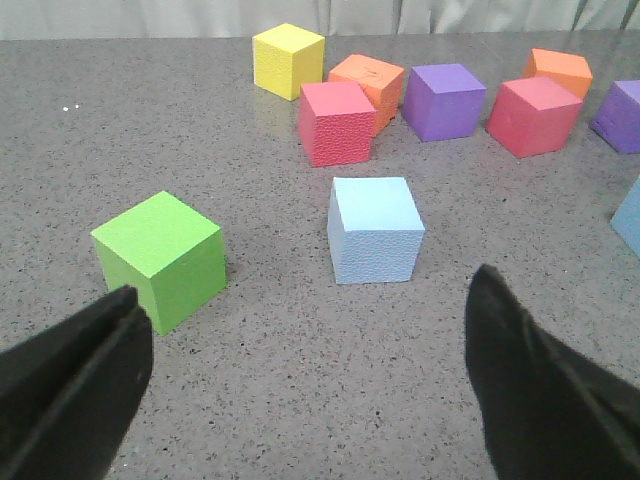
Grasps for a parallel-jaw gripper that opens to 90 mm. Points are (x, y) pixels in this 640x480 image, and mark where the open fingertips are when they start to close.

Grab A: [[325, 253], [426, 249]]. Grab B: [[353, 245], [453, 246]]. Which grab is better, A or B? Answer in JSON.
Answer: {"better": "A", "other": "finger_hits_object"}

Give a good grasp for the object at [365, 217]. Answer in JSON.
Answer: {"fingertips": [[318, 214], [425, 247]]}

